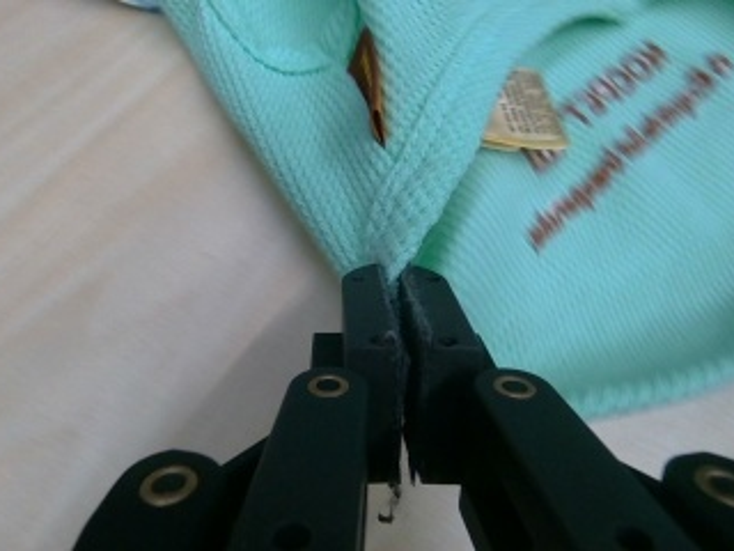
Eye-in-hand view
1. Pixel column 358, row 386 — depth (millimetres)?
Roughly 71 mm
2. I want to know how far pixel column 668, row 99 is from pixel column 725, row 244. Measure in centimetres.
Roughly 4.7 cm
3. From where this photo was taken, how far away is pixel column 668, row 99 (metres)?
Roughly 0.147 m
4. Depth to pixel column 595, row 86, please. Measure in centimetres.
Roughly 14.6 cm
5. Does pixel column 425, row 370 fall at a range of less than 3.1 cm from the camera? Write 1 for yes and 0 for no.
0
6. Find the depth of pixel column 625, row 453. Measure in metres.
Roughly 0.109 m
